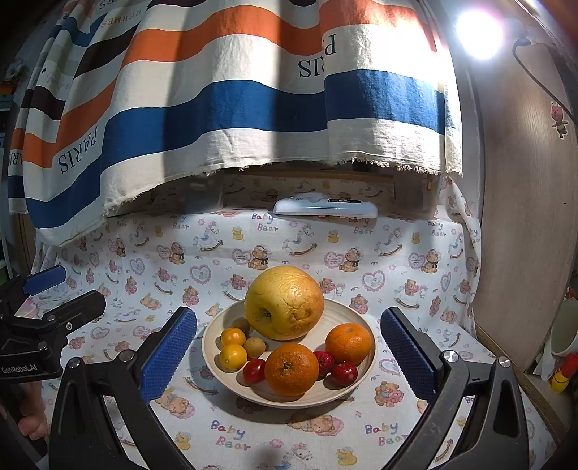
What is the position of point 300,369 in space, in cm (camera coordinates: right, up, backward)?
(0.9, -10.5, -16.5)

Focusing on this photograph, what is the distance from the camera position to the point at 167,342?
73 millimetres

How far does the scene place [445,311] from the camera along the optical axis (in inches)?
11.84

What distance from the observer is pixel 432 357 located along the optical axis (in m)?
0.06

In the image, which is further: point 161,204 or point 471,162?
point 161,204

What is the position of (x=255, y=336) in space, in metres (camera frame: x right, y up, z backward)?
(-0.042, -0.115, -0.256)

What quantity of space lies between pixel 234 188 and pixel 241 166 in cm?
17.4

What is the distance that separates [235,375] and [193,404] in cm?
5.5

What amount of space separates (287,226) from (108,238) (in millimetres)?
339

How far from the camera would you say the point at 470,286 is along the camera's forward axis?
281mm

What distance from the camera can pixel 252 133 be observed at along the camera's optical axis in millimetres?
238

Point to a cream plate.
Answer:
[341, 391]

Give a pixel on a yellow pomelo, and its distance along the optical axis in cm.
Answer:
(284,303), 21.8 cm

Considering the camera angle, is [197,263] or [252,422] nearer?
[252,422]

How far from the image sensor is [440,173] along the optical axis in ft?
0.75

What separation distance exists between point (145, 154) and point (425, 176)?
387 millimetres

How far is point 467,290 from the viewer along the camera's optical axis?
28.8cm

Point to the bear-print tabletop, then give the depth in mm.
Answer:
[253, 250], 310 mm

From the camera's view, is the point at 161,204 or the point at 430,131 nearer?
the point at 430,131

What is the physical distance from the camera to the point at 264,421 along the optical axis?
0.482 feet
